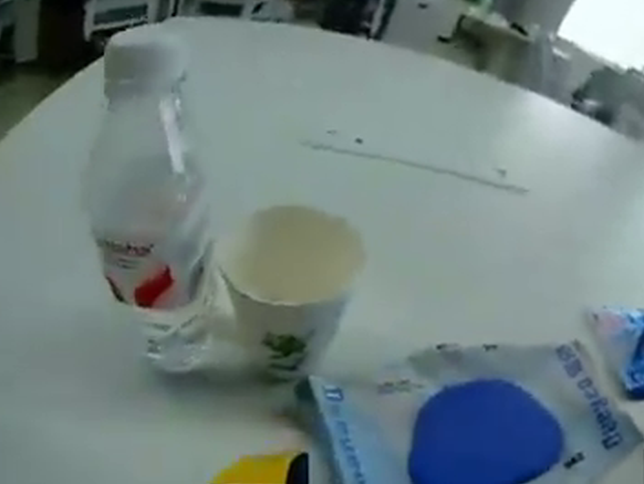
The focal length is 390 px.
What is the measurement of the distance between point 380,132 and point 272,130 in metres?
0.140

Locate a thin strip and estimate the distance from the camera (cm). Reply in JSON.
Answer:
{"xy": [411, 163], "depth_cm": 43.9}

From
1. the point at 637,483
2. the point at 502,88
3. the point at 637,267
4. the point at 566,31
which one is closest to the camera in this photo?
the point at 637,483

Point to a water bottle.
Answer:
[148, 212]

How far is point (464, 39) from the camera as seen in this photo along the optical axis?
3.550 m

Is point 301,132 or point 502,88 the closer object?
point 301,132

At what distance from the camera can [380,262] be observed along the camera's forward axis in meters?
0.309

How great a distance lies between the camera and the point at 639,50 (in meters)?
2.162

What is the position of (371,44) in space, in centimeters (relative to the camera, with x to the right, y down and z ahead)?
(8.2, -47.6, 85.7)

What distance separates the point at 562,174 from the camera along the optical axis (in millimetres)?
531

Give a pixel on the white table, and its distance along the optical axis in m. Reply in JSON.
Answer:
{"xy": [444, 234], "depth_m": 0.349}

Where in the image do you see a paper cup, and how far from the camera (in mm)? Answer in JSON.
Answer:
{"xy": [290, 282], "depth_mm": 199}

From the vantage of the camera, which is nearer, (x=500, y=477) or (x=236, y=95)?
(x=500, y=477)

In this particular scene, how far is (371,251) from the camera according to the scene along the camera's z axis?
1.039 ft

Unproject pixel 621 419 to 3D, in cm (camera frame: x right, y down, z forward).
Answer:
(19.9, 12.3, 18.7)

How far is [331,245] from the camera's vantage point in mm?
205

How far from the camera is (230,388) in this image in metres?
0.214

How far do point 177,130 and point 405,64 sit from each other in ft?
2.433

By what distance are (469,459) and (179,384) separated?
175mm

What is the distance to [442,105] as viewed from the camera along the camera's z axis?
624 mm

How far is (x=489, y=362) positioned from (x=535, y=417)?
49 millimetres
